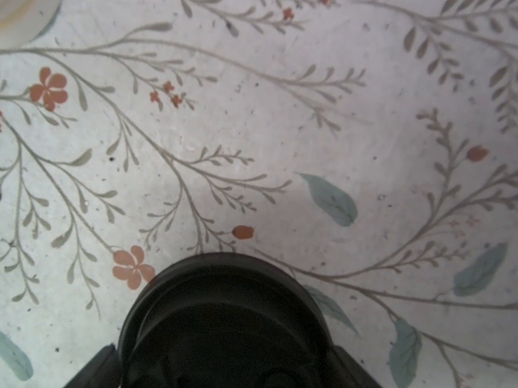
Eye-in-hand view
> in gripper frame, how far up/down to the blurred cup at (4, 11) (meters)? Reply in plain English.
The TCP, moving up or down in the gripper's frame to center on the blurred cup at (4, 11), needs to go 0.105 meters up.
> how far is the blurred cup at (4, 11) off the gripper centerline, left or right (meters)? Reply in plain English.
I need to move sideways to line up with the blurred cup at (4, 11), and the move is 0.074 meters to the left.
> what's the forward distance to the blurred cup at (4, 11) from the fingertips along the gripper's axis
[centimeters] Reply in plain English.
To be level with the blurred cup at (4, 11), the gripper must still advance 4.3 centimeters.
